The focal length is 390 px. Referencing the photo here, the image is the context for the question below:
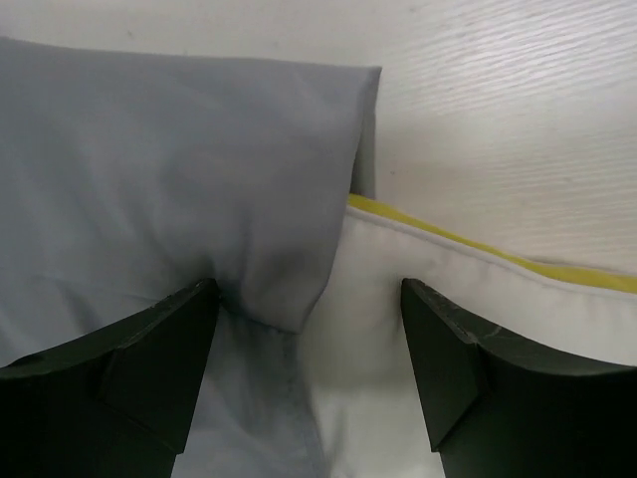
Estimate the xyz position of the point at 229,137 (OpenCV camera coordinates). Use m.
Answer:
(-0.039, -0.045, 0.164)

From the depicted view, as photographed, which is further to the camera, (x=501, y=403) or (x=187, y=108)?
(x=187, y=108)

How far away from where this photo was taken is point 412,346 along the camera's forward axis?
0.133 meters

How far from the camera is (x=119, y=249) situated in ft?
0.562

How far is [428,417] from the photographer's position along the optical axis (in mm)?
114

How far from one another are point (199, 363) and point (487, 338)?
9.3 centimetres

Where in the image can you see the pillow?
(373, 289)

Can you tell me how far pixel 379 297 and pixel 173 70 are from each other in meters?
0.139

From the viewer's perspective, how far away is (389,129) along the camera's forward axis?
19.0cm

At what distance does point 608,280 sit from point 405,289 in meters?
0.097

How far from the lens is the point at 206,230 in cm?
16.0

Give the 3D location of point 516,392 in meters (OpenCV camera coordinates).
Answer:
(0.032, 0.024, 0.063)

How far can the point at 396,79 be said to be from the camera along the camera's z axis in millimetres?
182

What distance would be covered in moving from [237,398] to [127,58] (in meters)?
0.164

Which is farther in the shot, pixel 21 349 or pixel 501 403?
pixel 21 349

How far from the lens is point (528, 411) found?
2.34 inches

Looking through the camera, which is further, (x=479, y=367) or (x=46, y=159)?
(x=46, y=159)

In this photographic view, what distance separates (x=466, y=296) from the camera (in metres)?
0.151
